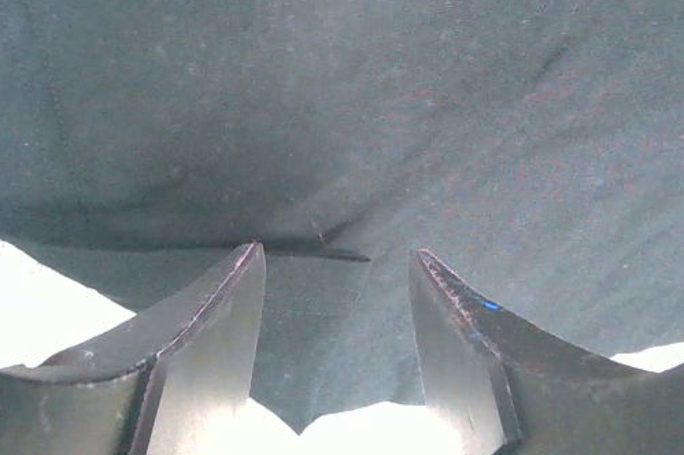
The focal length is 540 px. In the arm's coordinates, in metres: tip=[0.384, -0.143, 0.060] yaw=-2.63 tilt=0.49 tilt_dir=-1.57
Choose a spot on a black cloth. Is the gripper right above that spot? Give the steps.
Black cloth: at (524, 80)
Spot straight below the gripper: (304, 194)
Error right in the image: about 0.078 m
Error up in the image: about 0.035 m
Image right, in the arm's axes = (cos(yaw), sin(yaw)) = (cos(-2.63), sin(-2.63)) = (-0.872, -0.490)
Image up, in the arm's axes = (-sin(yaw), cos(yaw)) = (0.490, -0.872)
Move = error right * image right + error up * image up = 0.078 * (-0.872, -0.490) + 0.035 * (0.490, -0.872) = (-0.051, -0.069) m
Target = tip + move = (0.384, -0.143) + (-0.051, -0.069) = (0.333, -0.212) m
Distance to move = sqrt((-0.051)^2 + (-0.069)^2) = 0.086 m
Lined up (within 0.02 m)? 0.086 >= 0.02, so no
